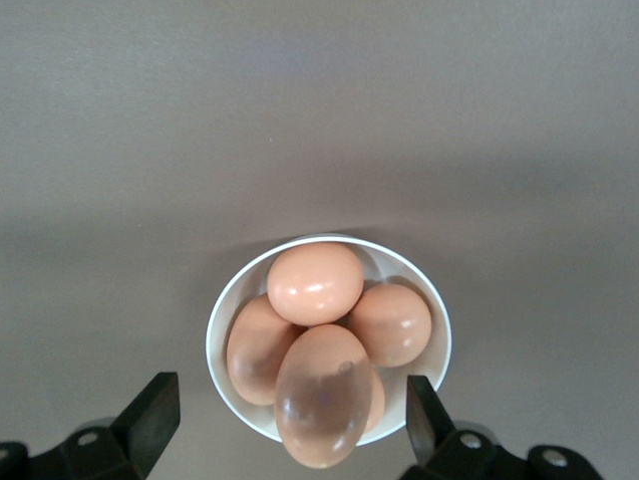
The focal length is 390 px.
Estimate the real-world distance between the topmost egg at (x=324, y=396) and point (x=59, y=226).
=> They're about 171 millimetres apart.
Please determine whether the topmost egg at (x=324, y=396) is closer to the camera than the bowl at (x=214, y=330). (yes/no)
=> yes
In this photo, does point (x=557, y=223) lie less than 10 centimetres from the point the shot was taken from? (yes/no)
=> no
